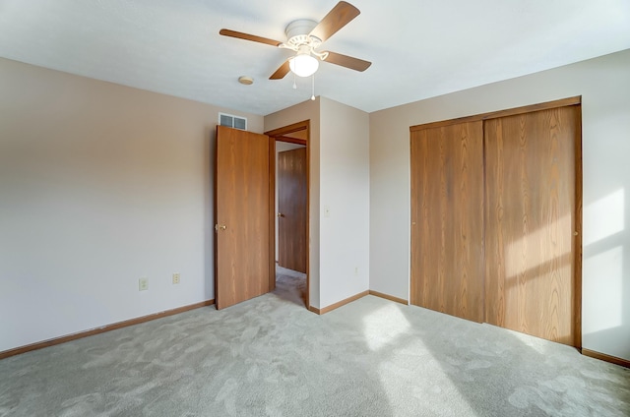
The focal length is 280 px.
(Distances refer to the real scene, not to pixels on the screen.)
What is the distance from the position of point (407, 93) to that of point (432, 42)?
3.26 ft

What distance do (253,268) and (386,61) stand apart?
267 cm

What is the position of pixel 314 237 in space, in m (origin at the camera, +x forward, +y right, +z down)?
(3.14, -0.01, 0.32)

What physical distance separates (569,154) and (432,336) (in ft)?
6.45

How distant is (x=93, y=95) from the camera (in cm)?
258

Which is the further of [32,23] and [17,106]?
[17,106]

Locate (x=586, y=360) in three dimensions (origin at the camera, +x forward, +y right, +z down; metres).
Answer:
(2.15, 2.08, 1.17)

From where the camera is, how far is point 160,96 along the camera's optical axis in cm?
296

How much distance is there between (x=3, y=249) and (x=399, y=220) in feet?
12.0

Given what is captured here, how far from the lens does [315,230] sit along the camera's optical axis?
313 cm

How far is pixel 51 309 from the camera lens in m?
2.40

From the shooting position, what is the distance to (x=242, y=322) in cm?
283

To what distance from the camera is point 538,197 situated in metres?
2.53

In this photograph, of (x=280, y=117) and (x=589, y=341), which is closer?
(x=589, y=341)

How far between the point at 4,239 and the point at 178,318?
5.07 ft

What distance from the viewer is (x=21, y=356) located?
2.21m

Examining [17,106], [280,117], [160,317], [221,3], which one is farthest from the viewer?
[280,117]

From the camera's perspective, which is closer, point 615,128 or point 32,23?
point 32,23

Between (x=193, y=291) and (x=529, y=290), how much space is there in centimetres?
343

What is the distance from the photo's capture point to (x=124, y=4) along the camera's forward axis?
5.29 ft

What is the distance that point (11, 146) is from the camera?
2238 millimetres

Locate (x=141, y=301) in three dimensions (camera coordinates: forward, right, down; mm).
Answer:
(2855, -1766, 945)

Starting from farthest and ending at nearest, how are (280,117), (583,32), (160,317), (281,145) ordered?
1. (281,145)
2. (280,117)
3. (160,317)
4. (583,32)
